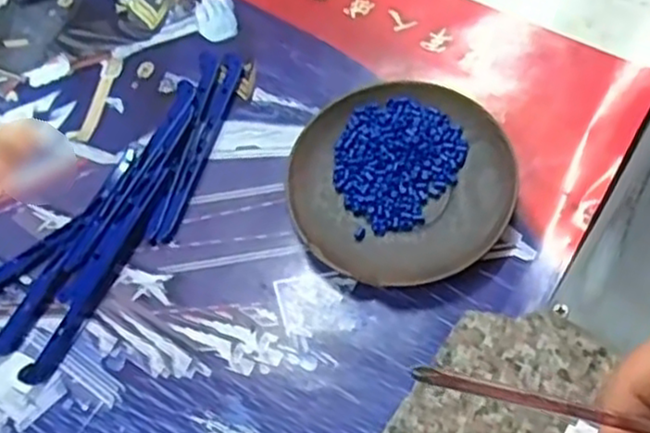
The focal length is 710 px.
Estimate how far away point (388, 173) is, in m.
0.358
